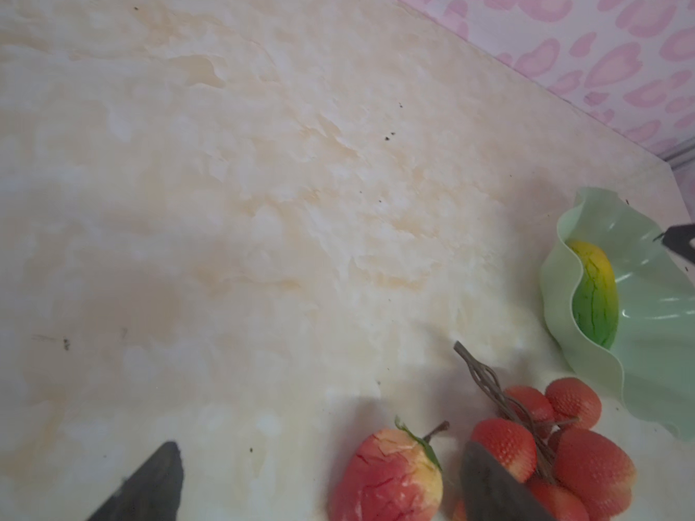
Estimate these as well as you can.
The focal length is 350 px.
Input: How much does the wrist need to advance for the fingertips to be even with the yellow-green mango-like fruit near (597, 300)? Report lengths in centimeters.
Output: 21.6
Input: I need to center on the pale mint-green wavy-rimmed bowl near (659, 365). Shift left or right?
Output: right
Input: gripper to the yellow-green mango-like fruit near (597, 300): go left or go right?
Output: right
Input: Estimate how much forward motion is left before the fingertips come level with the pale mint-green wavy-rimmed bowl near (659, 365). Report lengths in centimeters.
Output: 21.4
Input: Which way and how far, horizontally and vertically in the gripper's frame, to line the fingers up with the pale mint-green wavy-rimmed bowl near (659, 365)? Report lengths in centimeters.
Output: right 35.7, then down 16.6
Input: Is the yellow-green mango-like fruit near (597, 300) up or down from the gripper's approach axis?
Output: down
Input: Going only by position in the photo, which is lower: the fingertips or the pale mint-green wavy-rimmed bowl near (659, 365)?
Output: the fingertips
